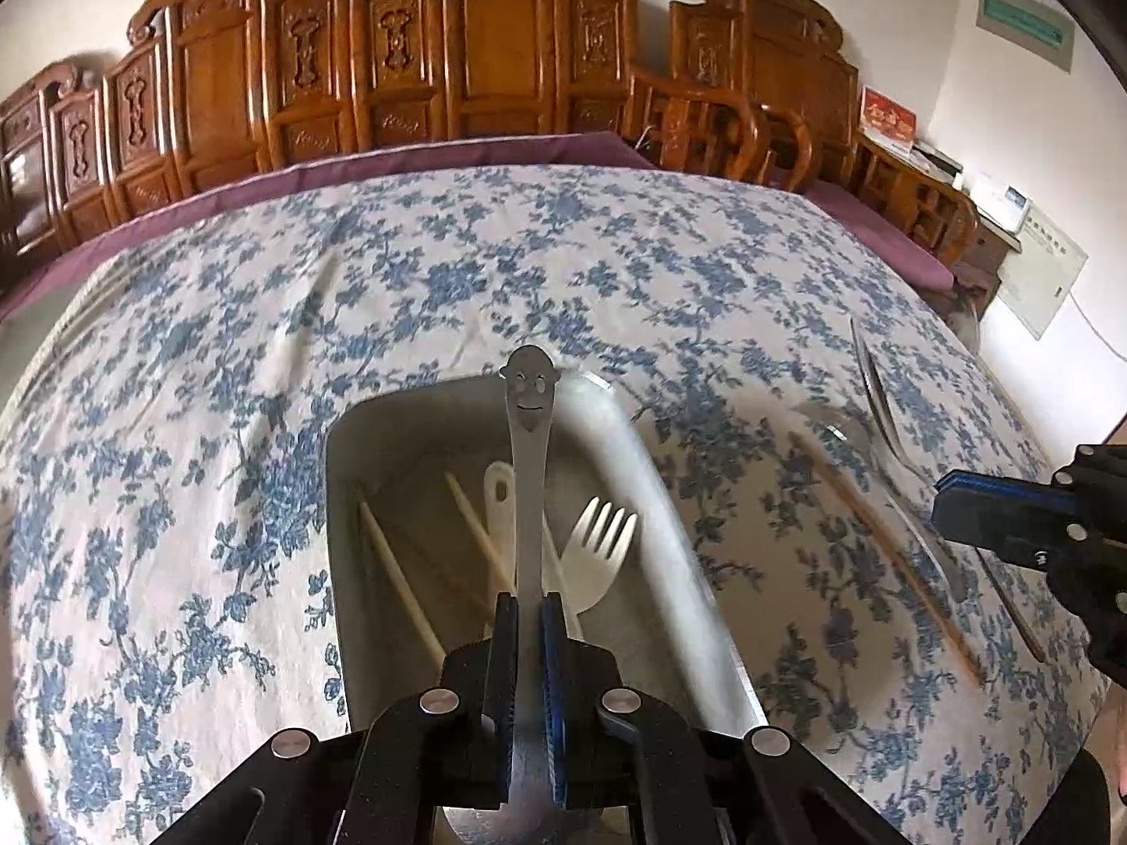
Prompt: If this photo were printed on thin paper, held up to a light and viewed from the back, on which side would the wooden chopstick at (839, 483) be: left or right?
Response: left

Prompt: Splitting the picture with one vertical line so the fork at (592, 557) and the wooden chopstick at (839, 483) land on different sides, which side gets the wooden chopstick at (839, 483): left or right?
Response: right

